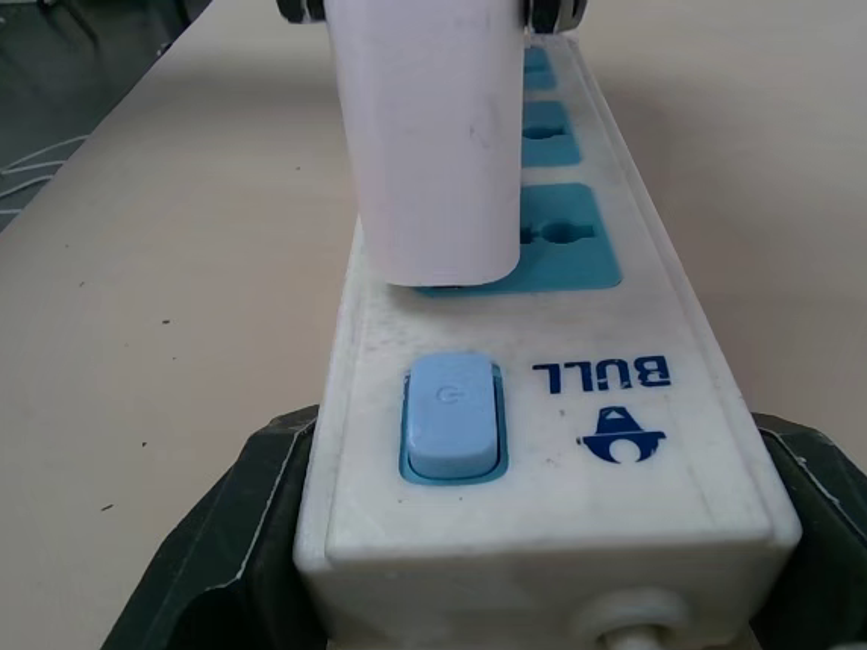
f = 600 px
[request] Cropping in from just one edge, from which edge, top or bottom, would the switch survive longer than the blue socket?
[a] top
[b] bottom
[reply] [a]
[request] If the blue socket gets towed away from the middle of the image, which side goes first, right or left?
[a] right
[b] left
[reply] [a]
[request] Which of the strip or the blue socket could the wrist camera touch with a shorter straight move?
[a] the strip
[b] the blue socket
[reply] [a]
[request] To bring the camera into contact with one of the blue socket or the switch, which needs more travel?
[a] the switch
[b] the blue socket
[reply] [b]
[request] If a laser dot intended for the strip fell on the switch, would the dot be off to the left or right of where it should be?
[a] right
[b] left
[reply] [b]
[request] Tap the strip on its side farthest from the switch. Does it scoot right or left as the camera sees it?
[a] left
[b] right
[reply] [a]
